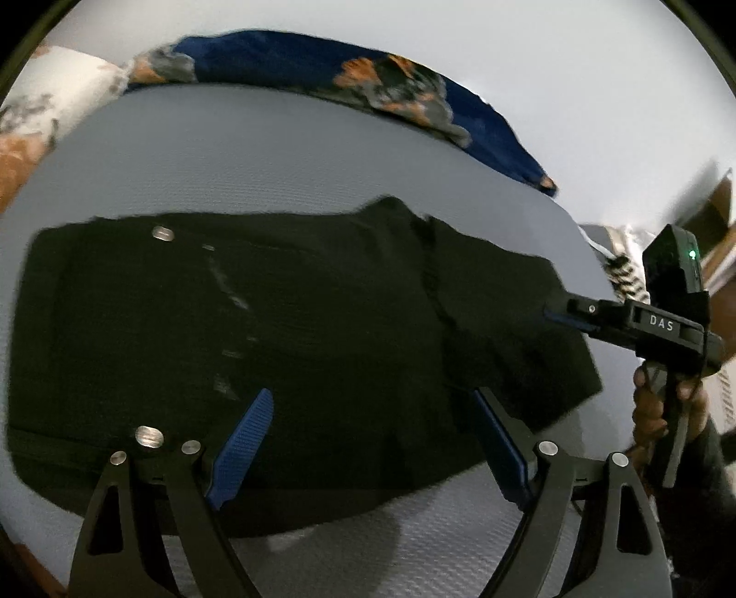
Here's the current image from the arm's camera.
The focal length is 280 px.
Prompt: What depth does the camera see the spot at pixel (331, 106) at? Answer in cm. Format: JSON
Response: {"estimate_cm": 38.1}

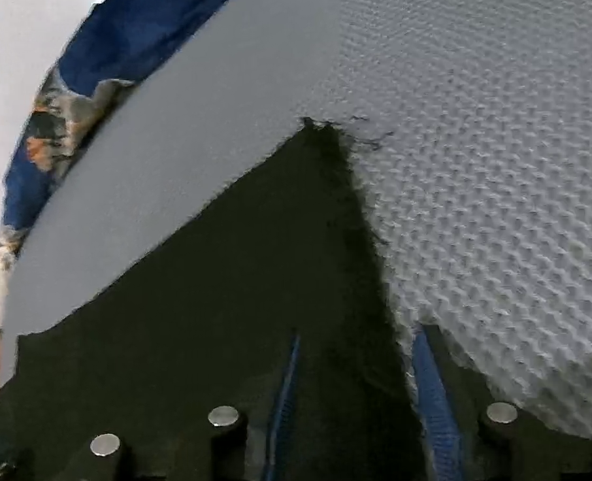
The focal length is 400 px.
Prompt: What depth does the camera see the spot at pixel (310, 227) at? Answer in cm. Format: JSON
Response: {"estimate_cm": 15.8}

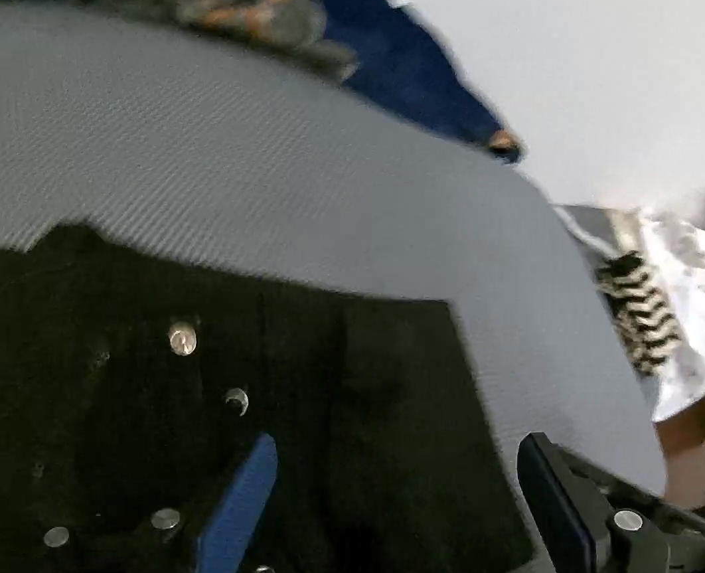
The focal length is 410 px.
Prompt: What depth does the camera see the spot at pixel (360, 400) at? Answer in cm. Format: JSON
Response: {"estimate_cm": 20.8}

